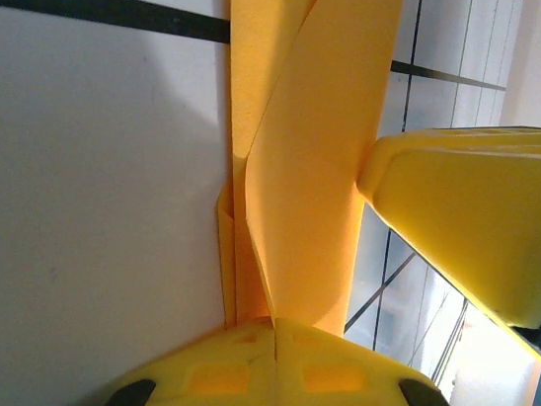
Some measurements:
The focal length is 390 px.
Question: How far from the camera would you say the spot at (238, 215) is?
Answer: 8.2 centimeters

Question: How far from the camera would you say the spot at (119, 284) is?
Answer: 6.3 centimeters

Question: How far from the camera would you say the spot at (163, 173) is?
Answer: 6.5 centimeters

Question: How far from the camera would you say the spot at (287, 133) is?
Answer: 8.8 centimeters

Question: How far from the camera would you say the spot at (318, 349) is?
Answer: 7.5 centimeters

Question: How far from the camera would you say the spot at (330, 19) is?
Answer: 9.1 centimeters

